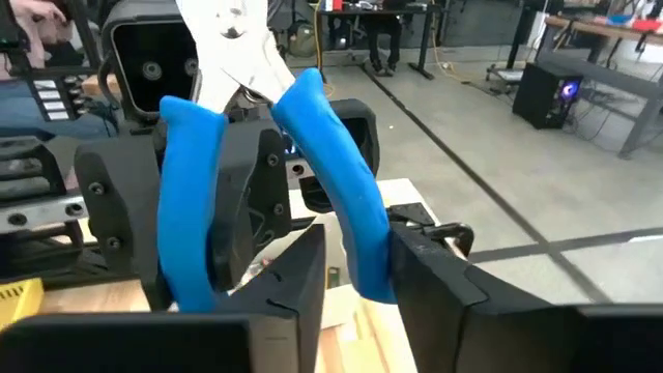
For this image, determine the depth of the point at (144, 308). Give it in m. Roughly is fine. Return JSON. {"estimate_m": 0.4}
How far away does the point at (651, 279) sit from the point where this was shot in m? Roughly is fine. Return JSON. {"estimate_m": 1.6}
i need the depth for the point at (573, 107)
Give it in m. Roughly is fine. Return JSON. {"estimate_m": 2.9}
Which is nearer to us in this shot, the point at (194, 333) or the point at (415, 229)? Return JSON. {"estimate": "point at (194, 333)"}
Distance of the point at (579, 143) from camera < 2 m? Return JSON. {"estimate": false}
